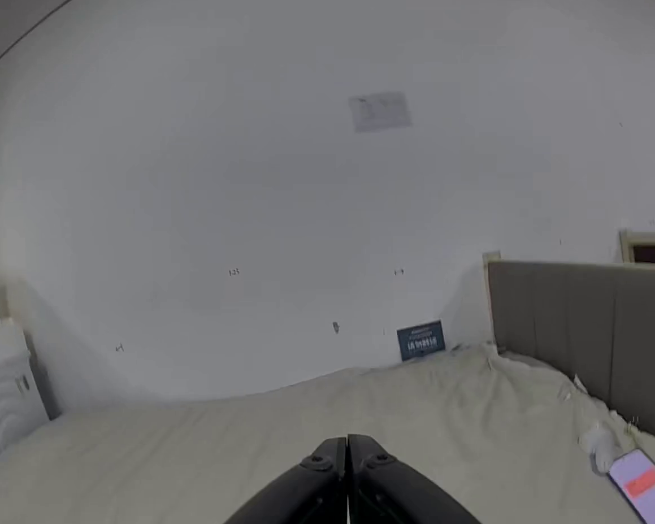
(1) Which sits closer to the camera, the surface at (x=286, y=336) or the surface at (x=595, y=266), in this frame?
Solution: the surface at (x=595, y=266)
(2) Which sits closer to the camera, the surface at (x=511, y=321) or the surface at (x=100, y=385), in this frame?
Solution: the surface at (x=511, y=321)
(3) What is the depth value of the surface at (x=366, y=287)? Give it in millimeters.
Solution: 1167 millimeters
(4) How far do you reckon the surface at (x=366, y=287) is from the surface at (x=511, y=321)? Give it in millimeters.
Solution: 524 millimeters
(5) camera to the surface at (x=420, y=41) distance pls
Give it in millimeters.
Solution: 1154 millimeters
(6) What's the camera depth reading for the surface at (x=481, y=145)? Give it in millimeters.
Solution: 1146 millimeters
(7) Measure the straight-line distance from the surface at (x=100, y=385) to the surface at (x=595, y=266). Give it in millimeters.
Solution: 1866 millimeters
